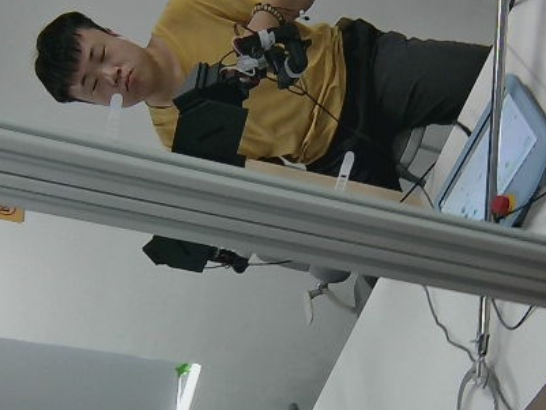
I want to know how far the spot at pixel (484, 195) is from the camera. Roughly is fine. Spell it out.
one hundred six centimetres
camera to the spot at pixel (322, 121) distance pls
Roughly is fine. Spell it out.
one hundred sixty-six centimetres
Looking at this photo, what's the depth of the spot at pixel (37, 286)? Roughly is fine. Spell it out.
three hundred three centimetres
If I drew a straight line from the spot at pixel (256, 18) to the spot at pixel (471, 165), how long would it be? Roughly is fine. Spell it out.
sixty-five centimetres
